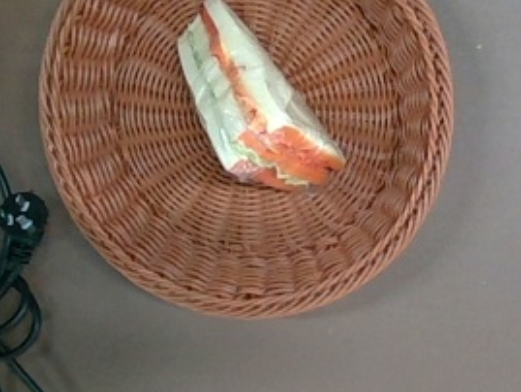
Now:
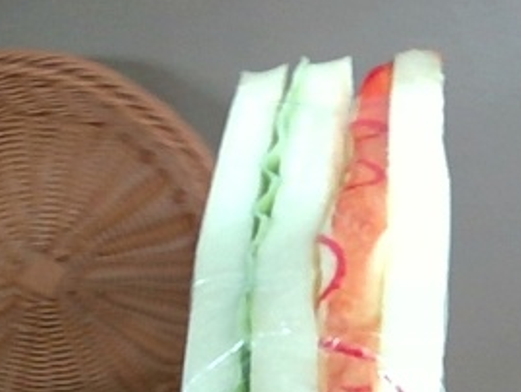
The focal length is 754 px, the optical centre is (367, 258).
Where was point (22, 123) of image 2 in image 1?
out of view
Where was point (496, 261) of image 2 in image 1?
out of view
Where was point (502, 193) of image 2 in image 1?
out of view
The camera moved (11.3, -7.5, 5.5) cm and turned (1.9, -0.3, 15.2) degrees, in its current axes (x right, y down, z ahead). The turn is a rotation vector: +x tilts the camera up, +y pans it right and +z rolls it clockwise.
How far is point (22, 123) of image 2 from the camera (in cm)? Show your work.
Same point in image 1: out of view, so can't triangulate
Depth ≈ 49.4 cm
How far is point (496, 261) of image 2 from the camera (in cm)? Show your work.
Same point in image 1: out of view, so can't triangulate
Depth ≈ 52.7 cm
